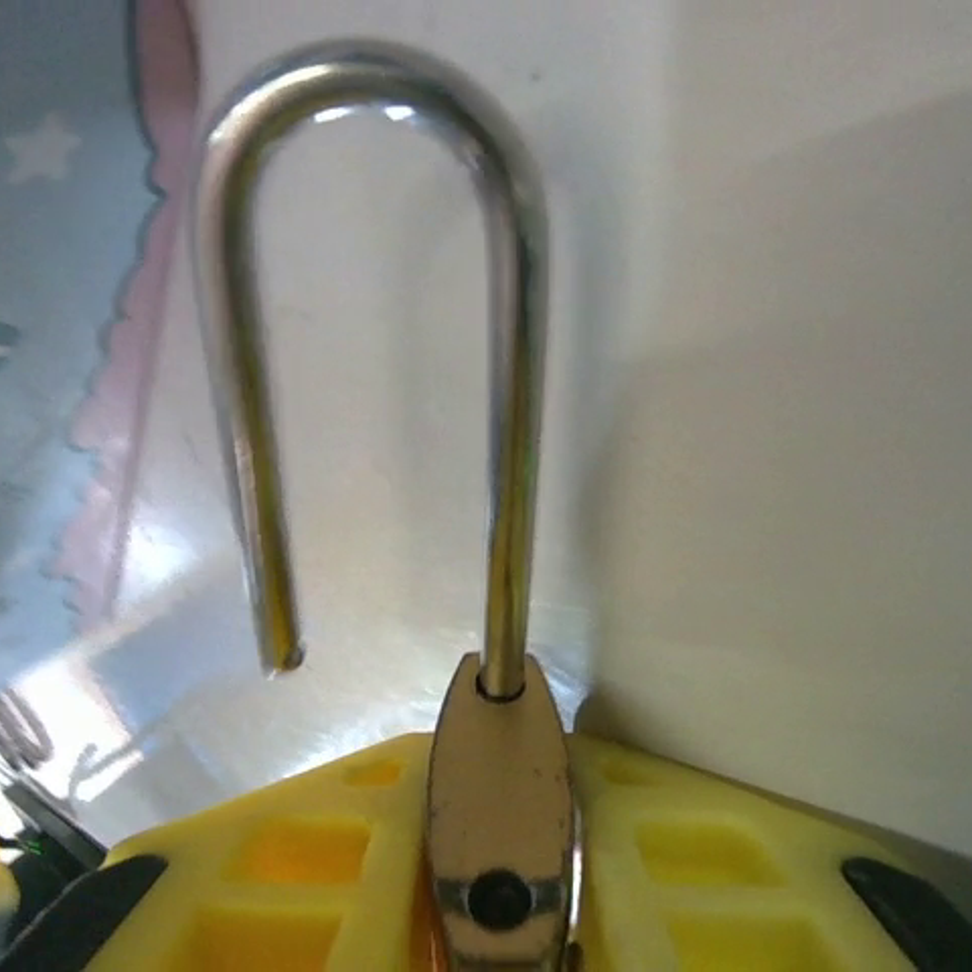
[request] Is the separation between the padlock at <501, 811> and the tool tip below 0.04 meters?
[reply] Yes
